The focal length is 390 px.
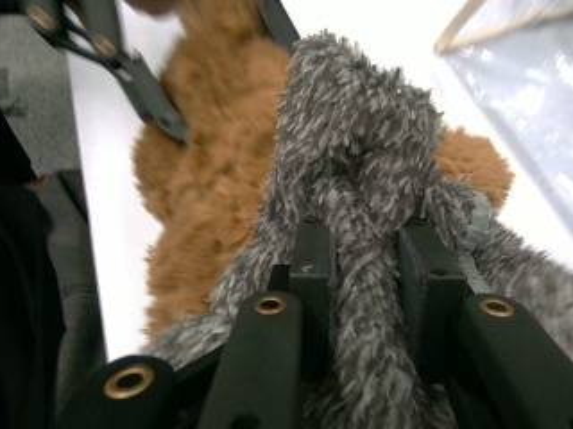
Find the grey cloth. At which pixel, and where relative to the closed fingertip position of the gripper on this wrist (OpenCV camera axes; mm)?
(355, 179), offset (-2, -15, -17)

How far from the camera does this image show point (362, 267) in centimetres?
8.1

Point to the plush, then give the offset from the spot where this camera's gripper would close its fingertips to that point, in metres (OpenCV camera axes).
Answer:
[212,179], offset (-0.050, -0.021, 0.056)

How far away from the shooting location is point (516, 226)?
0.247 m

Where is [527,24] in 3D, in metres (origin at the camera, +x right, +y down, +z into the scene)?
(0.224, -0.178, 0.340)

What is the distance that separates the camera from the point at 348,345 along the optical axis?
73 millimetres

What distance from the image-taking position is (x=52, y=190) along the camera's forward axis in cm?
40.5

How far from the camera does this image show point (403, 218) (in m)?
0.090

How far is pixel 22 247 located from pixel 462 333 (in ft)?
1.230

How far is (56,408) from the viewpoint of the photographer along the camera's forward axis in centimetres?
28.9

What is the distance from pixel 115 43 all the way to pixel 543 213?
10.53 inches

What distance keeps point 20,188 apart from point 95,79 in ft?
0.520

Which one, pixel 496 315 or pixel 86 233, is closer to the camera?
pixel 496 315

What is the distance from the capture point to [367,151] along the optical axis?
92mm

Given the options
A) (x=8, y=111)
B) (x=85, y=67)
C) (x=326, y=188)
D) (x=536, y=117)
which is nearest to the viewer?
(x=326, y=188)

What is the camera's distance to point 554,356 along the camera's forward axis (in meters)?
0.052

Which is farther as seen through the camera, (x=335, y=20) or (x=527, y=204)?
(x=335, y=20)

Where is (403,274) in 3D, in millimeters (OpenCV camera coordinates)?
(25, 13, 82)
